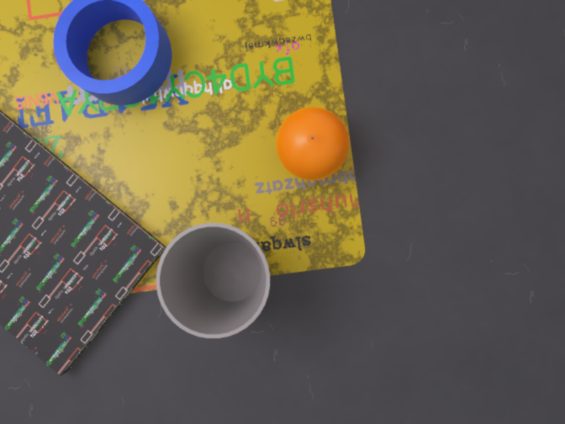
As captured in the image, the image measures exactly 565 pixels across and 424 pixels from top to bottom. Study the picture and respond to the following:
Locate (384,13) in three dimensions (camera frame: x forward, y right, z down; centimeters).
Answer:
(55.8, 10.1, -19.7)

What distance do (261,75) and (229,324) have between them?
0.249 meters

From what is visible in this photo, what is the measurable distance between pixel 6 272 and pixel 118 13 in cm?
27.9

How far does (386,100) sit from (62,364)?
1.338ft

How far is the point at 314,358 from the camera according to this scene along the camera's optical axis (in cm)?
54.8

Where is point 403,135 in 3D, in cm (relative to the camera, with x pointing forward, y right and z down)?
(55.2, 11.9, -7.5)

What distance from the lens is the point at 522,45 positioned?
21.59 inches

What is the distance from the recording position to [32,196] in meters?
0.554

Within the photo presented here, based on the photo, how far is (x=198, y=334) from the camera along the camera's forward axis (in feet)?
1.459

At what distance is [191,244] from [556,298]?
1.140ft

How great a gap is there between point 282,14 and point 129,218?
255mm

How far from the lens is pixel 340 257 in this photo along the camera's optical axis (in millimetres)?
550

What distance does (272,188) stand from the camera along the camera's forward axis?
55.6 cm

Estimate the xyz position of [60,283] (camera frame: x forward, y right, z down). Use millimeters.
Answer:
(549, -217, 70)

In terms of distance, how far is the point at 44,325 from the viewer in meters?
0.548

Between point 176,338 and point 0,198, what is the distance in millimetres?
222

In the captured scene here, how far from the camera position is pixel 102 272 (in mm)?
547

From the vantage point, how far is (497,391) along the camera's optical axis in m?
0.536
